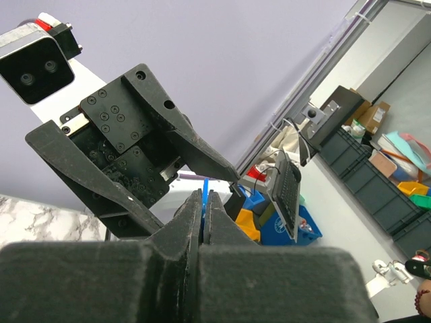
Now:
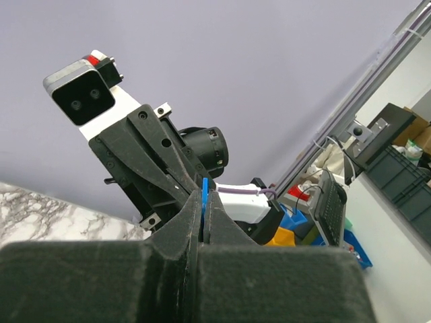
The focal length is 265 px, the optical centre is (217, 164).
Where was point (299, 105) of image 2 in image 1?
[256, 87]
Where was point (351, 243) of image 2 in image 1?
[304, 217]
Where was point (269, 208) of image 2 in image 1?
[230, 193]
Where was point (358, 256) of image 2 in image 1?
[310, 229]
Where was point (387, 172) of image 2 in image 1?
[335, 150]
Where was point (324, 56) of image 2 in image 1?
[280, 37]
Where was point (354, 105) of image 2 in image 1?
[308, 87]
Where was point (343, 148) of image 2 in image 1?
[299, 130]
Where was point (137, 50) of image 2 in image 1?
[78, 23]
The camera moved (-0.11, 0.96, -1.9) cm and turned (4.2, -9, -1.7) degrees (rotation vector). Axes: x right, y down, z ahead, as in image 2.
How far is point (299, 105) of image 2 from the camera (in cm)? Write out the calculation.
Same point in image 1: (256, 87)
Lens distortion: small
Corrected for the turn = (256, 87) rotated by (-4.2, 9, 1.7) degrees = (301, 107)
Disparity in x = 301 - 299 = 2 px, too small to triangulate
Depth by eye: about 71.9 cm
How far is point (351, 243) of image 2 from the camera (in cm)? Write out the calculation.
Same point in image 1: (304, 217)
Lens distortion: small
Corrected for the turn = (304, 217) rotated by (-4.2, 9, 1.7) degrees = (353, 245)
Disparity in x = 353 - 351 = 2 px, too small to triangulate
Depth by eye: about 242.1 cm
